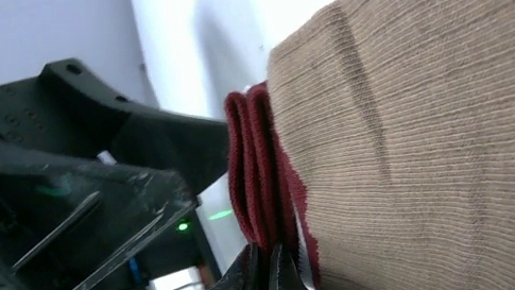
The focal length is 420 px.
Should the camera pan left to bring the tan fabric at (444, 130) to the centre of the shot? Return JSON. Answer: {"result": "no"}
To get the tan fabric at (444, 130) out of the picture by the shortest sideways route, do I slide it right or left? Return JSON. Answer: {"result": "right"}
